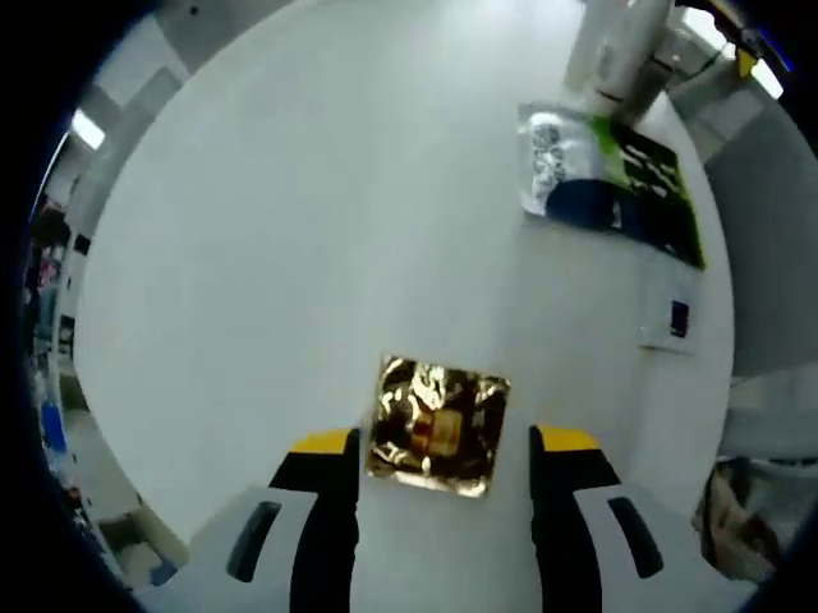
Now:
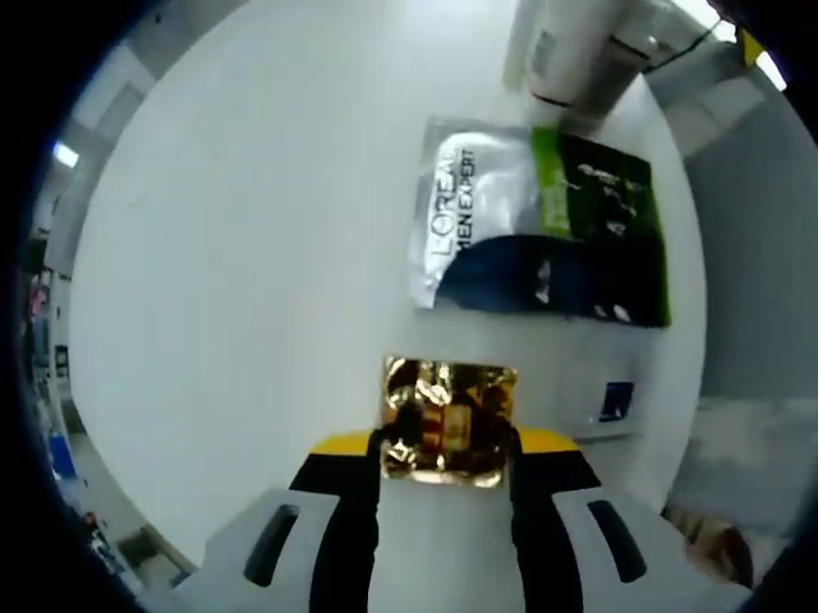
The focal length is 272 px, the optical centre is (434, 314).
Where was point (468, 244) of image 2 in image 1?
[564, 180]
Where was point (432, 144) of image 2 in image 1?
[525, 115]
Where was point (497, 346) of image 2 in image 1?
[591, 257]
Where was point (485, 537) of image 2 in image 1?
hidden
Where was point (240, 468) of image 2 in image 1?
[299, 392]
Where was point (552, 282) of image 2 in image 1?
[622, 217]
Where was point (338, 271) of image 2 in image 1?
[457, 186]
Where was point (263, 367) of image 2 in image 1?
[366, 265]
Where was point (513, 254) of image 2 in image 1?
[593, 192]
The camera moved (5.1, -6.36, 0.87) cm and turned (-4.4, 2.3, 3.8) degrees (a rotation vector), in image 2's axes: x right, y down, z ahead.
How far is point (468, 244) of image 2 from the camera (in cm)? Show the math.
In image 1: (564, 180)
Lens distortion: too large to triangulate
Depth by eye ≈ 12.6 cm
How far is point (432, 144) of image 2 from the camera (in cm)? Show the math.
In image 1: (525, 115)
Lens distortion: too large to triangulate
Depth by eye ≈ 13.3 cm
